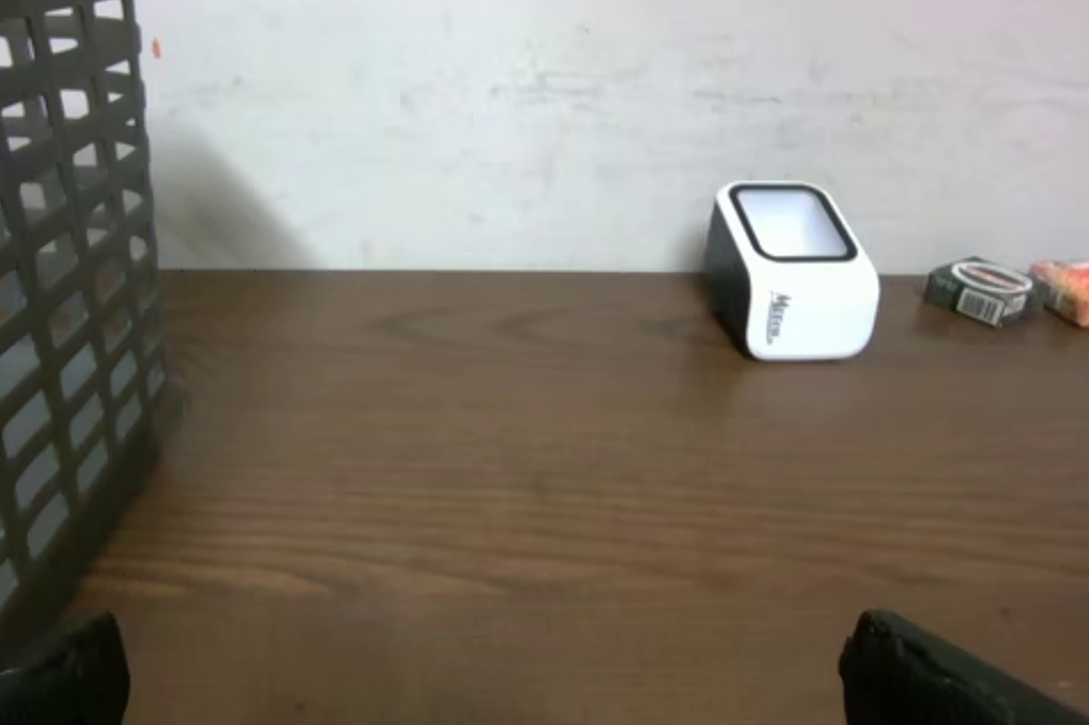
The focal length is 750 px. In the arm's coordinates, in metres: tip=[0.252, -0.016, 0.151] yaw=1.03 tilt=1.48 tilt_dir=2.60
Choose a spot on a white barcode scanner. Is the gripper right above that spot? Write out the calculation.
White barcode scanner: at (790, 273)
Spot straight below the gripper: below the image
Offset right in the image ≈ 0.201 m
Offset up in the image ≈ 0.380 m
Image right, in the arm's axes = (cos(yaw), sin(yaw)) = (cos(1.03), sin(1.03)) = (0.515, 0.857)
Image up, in the arm's axes = (-sin(yaw), cos(yaw)) = (-0.857, 0.515)
Move = offset right · image right + offset up · image up = 0.201 · (0.515, 0.857) + 0.380 · (-0.857, 0.515) = (-0.222, 0.368) m
Goal = tip + move = (0.252, -0.016) + (-0.222, 0.368) = (0.030, 0.352) m
Distance to move = √((-0.222)² + 0.368²) = 0.430 m
Lined up (within 0.02 m)? 0.430 ≥ 0.02, so no
